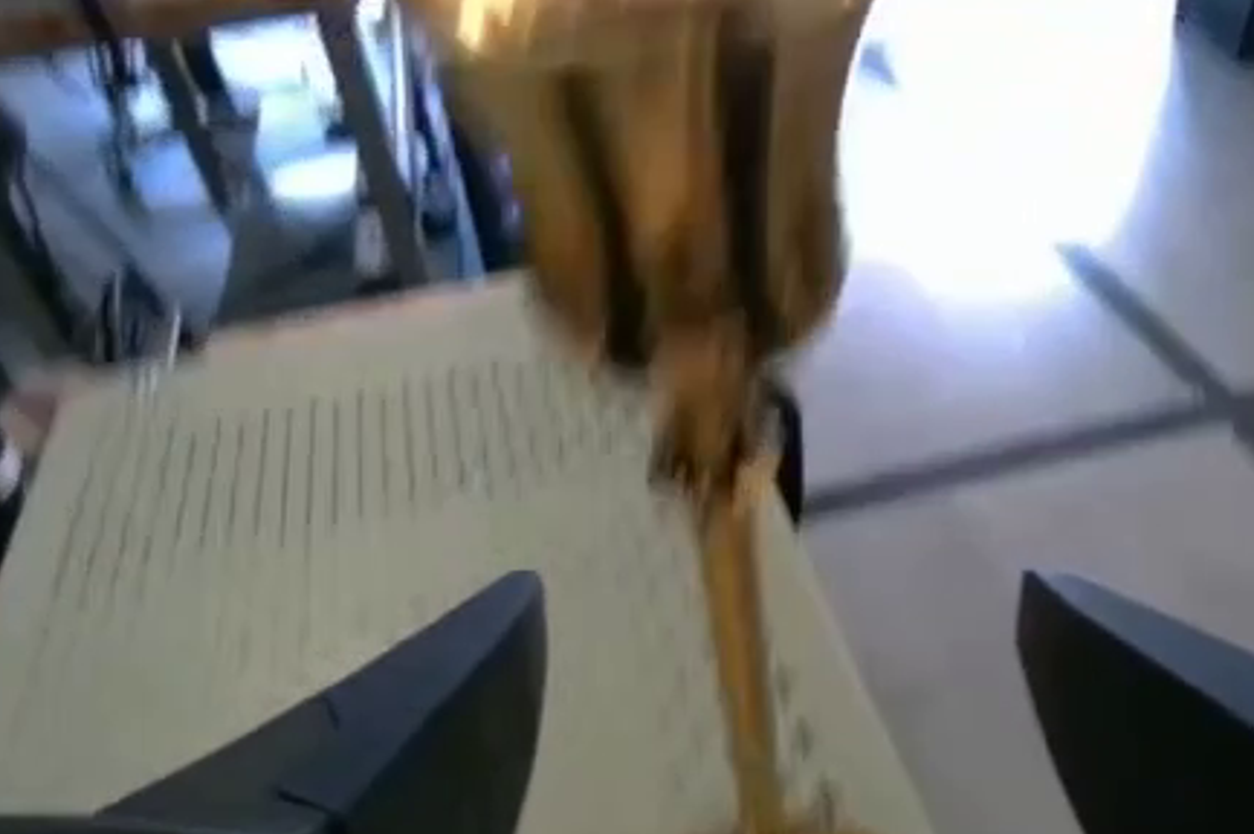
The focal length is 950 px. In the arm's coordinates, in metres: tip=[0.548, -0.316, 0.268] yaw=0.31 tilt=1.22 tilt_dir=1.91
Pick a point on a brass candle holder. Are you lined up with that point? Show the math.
Brass candle holder: pixel (719, 380)
Spot straight below the gripper: (808, 621)
Error right in the image ≈ -0.006 m
Error up in the image ≈ -0.005 m, after correcting for the viewing angle (in raw pixels, the point is above the landing spot)
Image right, in the arm's axes = (cos(yaw), sin(yaw)) = (cos(0.31), sin(0.31)) = (0.952, 0.305)
Image up, in the arm's axes = (-sin(yaw), cos(yaw)) = (-0.305, 0.952)
Move = error right × image right + error up × image up = -0.006 × (0.952, 0.305) + (-0.005) × (-0.305, 0.952) = (-0.004, -0.007) m
New position = tip + move = (0.548, -0.316) + (-0.004, -0.007) = (0.544, -0.323) m
Length of the move = √((-0.004)² + (-0.007)²) = 0.008 m
Lined up (within 0.02 m)? 0.008 < 0.02, so yes
